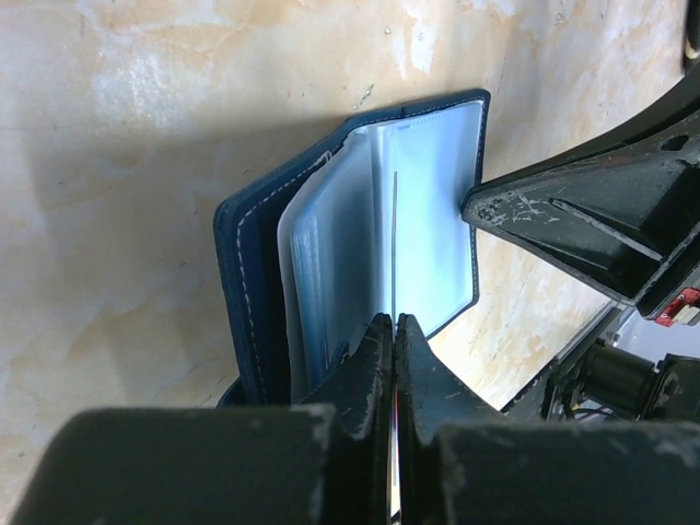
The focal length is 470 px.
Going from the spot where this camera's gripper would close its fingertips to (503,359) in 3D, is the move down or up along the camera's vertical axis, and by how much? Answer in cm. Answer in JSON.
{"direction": "down", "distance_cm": 4.8}

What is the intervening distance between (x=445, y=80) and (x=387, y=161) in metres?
0.04

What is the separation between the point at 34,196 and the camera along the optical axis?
9.7 cm

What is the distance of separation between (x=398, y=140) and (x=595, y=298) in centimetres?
39.4

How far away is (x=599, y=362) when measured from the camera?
1.508 ft

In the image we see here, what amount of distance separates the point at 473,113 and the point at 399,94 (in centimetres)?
4.2

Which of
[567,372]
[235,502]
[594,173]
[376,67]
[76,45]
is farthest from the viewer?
[567,372]

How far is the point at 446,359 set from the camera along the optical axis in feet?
0.83

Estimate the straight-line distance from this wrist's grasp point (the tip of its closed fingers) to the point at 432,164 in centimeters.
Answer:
6.6

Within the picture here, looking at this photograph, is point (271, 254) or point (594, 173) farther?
point (594, 173)

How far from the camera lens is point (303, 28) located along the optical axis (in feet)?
0.41

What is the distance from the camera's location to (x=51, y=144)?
3.78 inches

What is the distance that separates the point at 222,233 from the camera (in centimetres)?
11.8

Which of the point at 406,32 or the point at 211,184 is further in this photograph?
the point at 406,32

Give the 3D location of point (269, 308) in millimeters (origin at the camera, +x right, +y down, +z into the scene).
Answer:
(-22, 13, 132)

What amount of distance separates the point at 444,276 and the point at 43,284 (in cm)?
14.6

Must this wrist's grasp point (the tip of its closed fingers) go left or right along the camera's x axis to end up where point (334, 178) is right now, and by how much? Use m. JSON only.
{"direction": "left", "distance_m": 0.019}

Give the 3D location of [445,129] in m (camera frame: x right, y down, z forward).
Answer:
(0.037, -0.050, 0.177)

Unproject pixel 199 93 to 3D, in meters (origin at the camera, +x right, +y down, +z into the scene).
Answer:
(-0.035, -0.039, 0.113)

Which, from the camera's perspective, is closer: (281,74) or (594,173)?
(281,74)

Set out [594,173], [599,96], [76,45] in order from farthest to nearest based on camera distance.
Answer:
[599,96], [594,173], [76,45]

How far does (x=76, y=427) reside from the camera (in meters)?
0.04

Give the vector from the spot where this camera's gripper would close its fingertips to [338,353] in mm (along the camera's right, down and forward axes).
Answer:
(-18, 8, -3)

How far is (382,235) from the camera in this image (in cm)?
16.6

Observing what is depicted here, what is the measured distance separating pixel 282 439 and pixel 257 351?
0.332 feet

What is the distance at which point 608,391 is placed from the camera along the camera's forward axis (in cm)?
44.9

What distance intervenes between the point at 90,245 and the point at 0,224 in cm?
1.6
